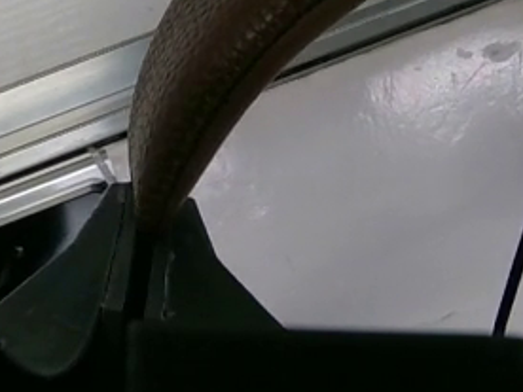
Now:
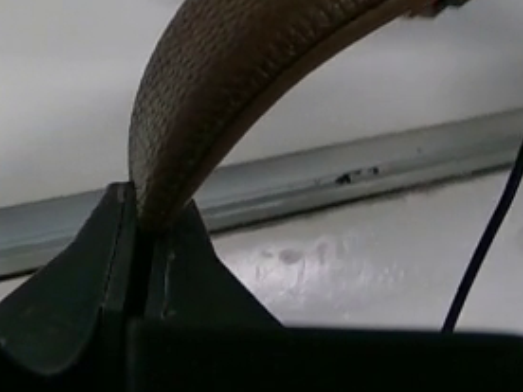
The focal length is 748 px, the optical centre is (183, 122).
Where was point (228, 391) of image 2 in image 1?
on the gripper
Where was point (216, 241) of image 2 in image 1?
[392, 47]
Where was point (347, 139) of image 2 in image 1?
out of view
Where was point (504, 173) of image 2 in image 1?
out of view
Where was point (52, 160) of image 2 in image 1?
out of view
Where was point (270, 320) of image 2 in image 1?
on the gripper
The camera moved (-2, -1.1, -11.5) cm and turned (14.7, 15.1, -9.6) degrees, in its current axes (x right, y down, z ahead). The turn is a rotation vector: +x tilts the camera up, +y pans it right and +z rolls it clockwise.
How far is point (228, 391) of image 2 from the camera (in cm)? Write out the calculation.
In image 1: it moves with the camera, so can't triangulate
Estimated depth ≈ 3.2 cm
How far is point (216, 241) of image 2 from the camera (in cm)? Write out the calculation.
In image 1: (392, 47)
Lens distortion: small
Corrected for the turn = (392, 47) rotated by (-14.7, -15.1, 9.6) degrees = (184, 258)
Shift in x = 184 - 216 = -32 px
Pixels from centre = 184 - 183 = 1 px
Depth = (focal length * move right - pixels from centre * move ahead) / shift = (748 * (-2) - 1 * (-11.5)) / (-32) = (-1496 - (-11.5)) / (-32) = -1484.5 / (-32) = 46.4 cm
